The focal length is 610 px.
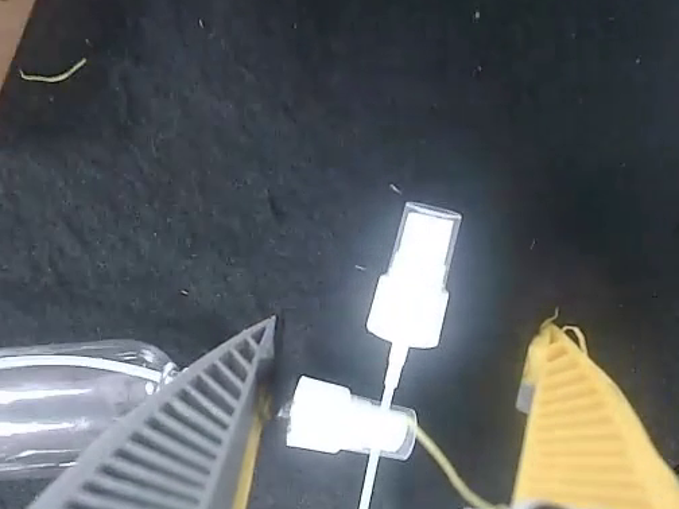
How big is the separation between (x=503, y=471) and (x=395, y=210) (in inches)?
4.22

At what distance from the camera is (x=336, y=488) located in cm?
23.4

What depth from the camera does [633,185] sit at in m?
0.19

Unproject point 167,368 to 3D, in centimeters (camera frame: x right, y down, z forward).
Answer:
(-5.8, 3.9, 20.8)

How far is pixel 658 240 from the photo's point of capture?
19.9 cm

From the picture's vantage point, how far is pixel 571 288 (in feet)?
0.67

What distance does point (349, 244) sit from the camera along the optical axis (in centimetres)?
20.7

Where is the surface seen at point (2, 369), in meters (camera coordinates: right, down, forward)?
(-0.116, 0.039, 0.211)

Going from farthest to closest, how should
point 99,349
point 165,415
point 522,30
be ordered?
point 99,349 > point 522,30 > point 165,415

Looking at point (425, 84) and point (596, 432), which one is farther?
point (425, 84)

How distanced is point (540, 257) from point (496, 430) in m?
0.07

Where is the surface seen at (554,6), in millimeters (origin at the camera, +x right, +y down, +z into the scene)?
(64, -75, 182)

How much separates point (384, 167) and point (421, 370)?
0.07 metres

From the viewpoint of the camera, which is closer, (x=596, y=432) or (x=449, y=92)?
(x=596, y=432)

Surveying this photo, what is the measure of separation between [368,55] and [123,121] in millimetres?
83

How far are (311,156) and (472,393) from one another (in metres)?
0.10

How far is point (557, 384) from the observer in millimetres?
118

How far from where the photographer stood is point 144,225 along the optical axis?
0.21m

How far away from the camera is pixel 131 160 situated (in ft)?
0.67

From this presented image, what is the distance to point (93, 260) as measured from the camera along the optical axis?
21.6 cm

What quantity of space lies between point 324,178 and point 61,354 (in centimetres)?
10.9

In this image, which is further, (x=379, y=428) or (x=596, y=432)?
(x=379, y=428)

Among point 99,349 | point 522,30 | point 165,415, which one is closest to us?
point 165,415
